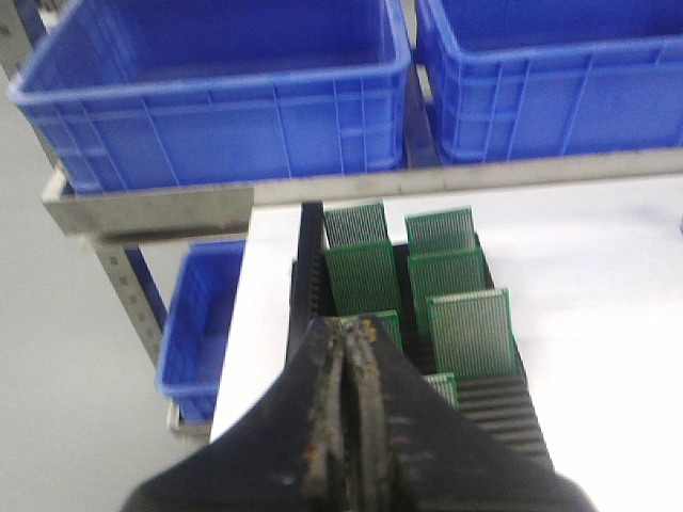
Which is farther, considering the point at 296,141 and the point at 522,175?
the point at 522,175

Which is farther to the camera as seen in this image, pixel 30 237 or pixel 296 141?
pixel 30 237

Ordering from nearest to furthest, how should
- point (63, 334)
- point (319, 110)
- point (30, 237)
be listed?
point (319, 110) < point (63, 334) < point (30, 237)

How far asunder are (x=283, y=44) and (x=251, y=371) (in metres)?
0.56

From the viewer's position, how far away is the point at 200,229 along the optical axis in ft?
2.30

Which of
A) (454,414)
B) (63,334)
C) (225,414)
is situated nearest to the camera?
(454,414)

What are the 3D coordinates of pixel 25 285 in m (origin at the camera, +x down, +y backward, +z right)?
(0.169, -1.677, -1.008)

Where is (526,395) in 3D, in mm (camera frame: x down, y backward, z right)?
(123, -399, 140)

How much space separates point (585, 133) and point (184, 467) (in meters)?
0.65

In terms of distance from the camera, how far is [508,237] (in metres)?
0.59

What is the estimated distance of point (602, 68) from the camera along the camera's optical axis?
1.808 ft

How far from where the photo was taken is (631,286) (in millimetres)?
518

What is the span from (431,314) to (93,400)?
1.21 metres

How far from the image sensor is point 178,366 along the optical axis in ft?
3.18

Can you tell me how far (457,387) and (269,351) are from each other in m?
0.18

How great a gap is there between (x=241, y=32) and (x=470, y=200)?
456mm

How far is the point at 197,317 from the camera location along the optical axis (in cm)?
108.3

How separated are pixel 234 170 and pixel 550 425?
43.4 cm

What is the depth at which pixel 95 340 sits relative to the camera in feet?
4.84

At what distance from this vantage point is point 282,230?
0.63 metres

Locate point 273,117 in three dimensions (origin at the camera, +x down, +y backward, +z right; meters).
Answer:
(-0.127, -0.580, -0.076)

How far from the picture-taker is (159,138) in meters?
0.59

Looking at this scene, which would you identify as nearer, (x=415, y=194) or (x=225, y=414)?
(x=225, y=414)
